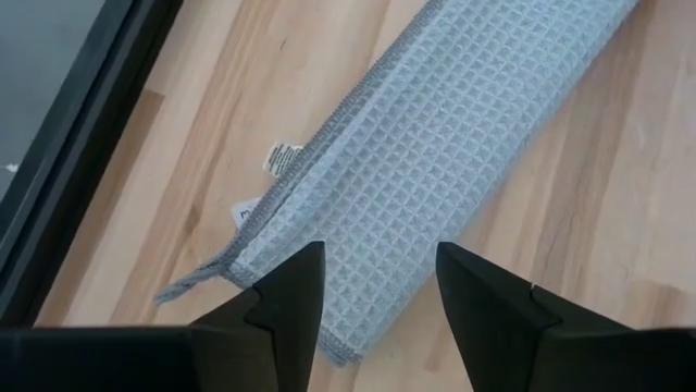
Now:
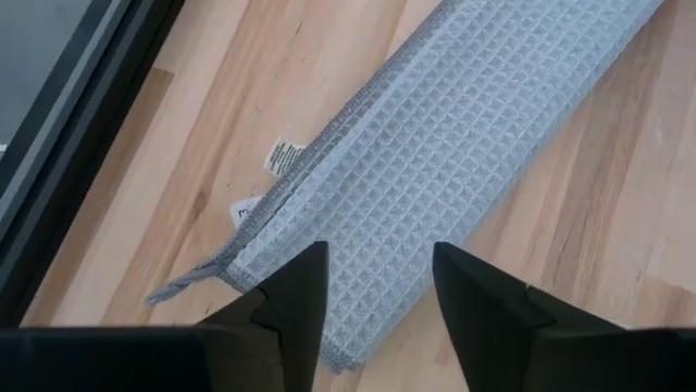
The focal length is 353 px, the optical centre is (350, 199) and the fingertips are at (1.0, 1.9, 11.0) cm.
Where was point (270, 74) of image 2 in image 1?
[257, 89]
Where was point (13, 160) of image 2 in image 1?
[24, 180]
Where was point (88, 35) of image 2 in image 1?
[92, 54]
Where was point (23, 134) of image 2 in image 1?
[32, 156]
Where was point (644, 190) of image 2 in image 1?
[628, 188]
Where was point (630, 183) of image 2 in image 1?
[614, 182]
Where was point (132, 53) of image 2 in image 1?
[123, 78]
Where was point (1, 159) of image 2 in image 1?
[13, 179]
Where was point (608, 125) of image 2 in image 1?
[591, 122]
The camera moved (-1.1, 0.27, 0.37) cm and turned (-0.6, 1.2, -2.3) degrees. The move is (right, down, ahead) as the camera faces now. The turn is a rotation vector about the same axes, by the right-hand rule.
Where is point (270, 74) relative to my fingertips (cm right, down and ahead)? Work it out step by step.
In image 1: (257, 89)
Lens distortion: small
With the camera's turn undone = (257, 89) rotated by (0.6, -1.2, 2.3) degrees = (253, 80)
Disparity in x = 253 − 270 = -17 px
Pixels from centre = 253 − 350 = -97 px
Depth = (focal length × move right − pixels from centre × move ahead) / disparity = (353 × (-1.1) − (-97) × 0.37) / (-17) = (-388.3 − (-35.89)) / (-17) = -352.41 / (-17) = 20.7 cm
Right of the camera = (x − centre x) × depth / focal length = (270 − 350) × 20.7 / 353 = -4.7 cm
Down from the camera = (y − centre y) × depth / focal length = (74 − 199) × 20.7 / 353 = -7.3 cm
Offset = (right, down, depth) − fingertips = (-4.7, -7.3, 20.7) − (1.0, 1.9, 11.0) = (-5.7, -9.2, 9.7) cm
Would the fingertips close on that exact spot? no
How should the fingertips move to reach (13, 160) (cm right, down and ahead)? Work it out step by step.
In image 1: (24, 180)
Lens distortion: small
With the camera's turn undone = (24, 180) rotated by (0.6, -1.2, 2.3) degrees = (11, 162)
Disparity in x = 11 − 13 = -2 px, too small to triangulate
Depth ≈ 18.6 cm
Right of the camera ≈ -18.0 cm
Down from the camera ≈ -2.1 cm
Offset = (right, down, depth) − fingertips = (-18.0, -2.1, 18.6) − (1.0, 1.9, 11.0) = (-19.0, -4.0, 7.6) cm
Would the fingertips close on that exact spot? no
